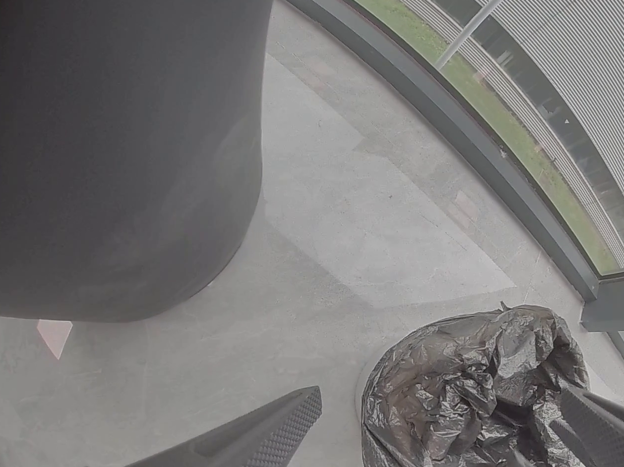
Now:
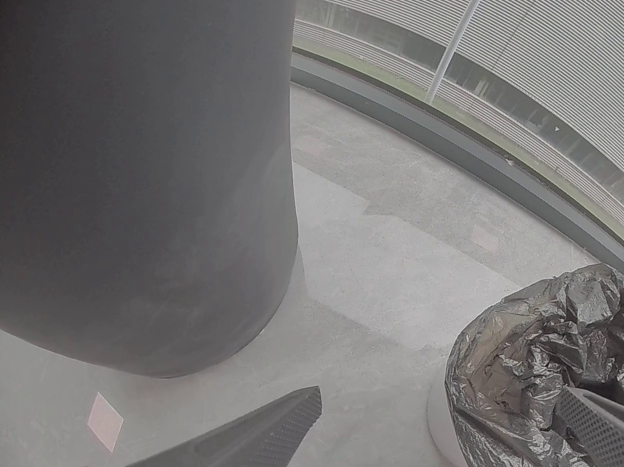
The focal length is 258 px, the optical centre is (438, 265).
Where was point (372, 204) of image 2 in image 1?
[348, 167]
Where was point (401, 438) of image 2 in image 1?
[327, 406]
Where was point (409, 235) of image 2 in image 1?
[378, 209]
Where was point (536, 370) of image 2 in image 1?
[443, 410]
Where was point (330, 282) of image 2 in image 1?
[286, 243]
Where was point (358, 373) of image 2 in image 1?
[298, 340]
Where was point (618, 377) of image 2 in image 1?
[534, 406]
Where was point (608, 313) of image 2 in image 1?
[532, 364]
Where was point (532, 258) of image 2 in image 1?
[497, 256]
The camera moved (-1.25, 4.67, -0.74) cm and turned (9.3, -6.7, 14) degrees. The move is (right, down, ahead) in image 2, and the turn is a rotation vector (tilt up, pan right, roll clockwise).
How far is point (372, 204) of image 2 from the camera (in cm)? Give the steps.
Same point in image 1: (348, 167)
Lens distortion: too large to triangulate
Depth ≈ 44.4 cm
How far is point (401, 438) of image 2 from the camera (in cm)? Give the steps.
Same point in image 1: (327, 406)
Lens distortion: too large to triangulate
Depth ≈ 29.8 cm
